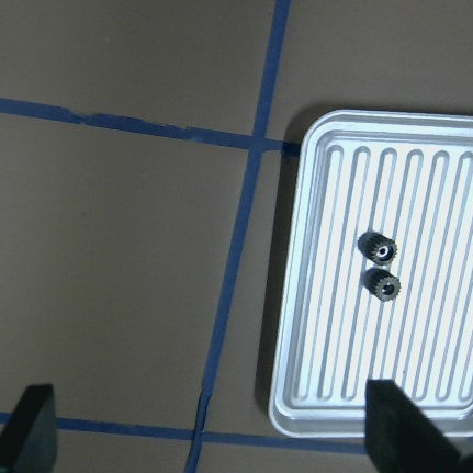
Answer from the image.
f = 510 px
1. The ribbed metal tray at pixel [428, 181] is how far from the camera? Round it.
0.38 meters
2. camera image wise should i go up or down to be aiming at the ribbed metal tray
up
3. Would a move to the left bring the gripper in line with the ribbed metal tray?
no
